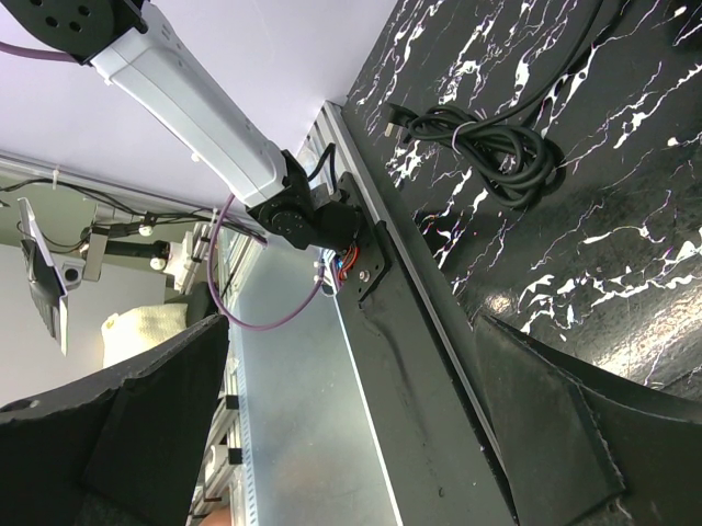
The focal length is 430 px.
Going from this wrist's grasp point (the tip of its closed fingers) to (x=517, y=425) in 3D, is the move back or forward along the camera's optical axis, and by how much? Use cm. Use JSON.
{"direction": "back", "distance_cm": 3.9}

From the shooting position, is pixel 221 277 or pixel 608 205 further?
pixel 221 277

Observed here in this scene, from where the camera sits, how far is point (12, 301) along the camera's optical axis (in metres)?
2.083

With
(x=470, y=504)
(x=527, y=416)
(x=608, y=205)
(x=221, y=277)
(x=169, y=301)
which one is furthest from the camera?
(x=169, y=301)

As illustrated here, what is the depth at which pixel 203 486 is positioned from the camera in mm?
835

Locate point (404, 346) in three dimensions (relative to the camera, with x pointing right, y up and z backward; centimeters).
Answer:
(5.0, -8.1, -44.0)

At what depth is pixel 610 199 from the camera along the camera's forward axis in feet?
0.955

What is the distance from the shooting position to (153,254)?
54.75 inches

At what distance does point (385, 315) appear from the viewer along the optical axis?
47.9 centimetres

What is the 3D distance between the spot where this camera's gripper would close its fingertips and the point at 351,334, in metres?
0.384

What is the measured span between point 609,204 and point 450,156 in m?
0.184

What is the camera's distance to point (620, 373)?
26.4 centimetres

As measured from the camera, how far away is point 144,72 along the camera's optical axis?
1.118 ft

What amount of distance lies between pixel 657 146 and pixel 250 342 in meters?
0.728

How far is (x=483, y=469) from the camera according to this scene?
1.090ft

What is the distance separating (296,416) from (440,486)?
0.296 metres

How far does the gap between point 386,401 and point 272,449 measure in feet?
0.993

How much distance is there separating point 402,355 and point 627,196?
24.9 centimetres

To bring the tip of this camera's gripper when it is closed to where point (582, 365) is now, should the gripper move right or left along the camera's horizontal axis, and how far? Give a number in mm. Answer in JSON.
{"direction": "right", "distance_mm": 53}

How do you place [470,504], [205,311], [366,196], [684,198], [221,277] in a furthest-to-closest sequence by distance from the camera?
[205,311] > [221,277] > [366,196] > [470,504] > [684,198]

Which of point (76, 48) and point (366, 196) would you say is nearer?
point (76, 48)

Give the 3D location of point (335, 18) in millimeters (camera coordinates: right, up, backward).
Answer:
(-32, 390, -666)

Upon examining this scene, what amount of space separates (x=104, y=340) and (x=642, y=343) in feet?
7.996

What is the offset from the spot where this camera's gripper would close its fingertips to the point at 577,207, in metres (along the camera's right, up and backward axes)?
(0.164, 0.063, -0.161)

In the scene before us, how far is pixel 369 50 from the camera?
27.99 inches

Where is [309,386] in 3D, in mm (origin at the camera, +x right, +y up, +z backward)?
(-63, -165, -598)
